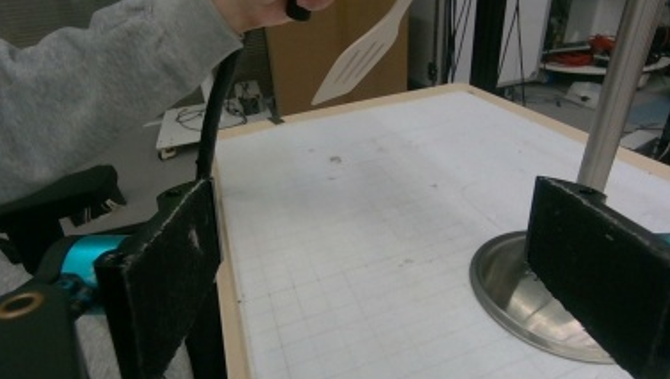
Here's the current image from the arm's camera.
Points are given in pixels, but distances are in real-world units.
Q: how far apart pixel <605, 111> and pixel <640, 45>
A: Looks like 4.1cm.
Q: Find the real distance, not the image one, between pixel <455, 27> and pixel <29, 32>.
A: About 247.7cm apart.
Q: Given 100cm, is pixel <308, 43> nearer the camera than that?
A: No
